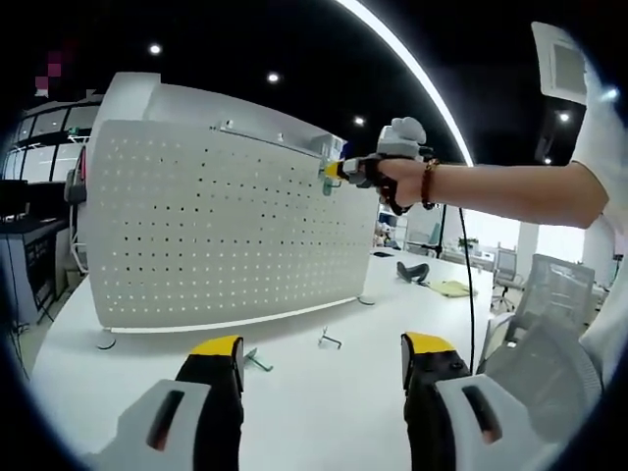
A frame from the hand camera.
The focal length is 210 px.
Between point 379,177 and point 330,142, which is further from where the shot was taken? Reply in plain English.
point 330,142
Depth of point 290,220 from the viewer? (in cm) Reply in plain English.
Depth: 43.3 centimeters.
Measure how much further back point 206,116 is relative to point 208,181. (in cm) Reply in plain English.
It's 180.5 centimeters farther away.
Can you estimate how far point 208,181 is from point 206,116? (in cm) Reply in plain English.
The distance is about 272.1 centimeters.
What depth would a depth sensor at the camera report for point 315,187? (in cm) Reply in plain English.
It's about 45.7 centimeters away.
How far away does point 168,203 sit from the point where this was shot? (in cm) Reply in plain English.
Its depth is about 27.0 centimeters.
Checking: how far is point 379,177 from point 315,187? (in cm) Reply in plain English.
Best guess: 17.8 centimeters.
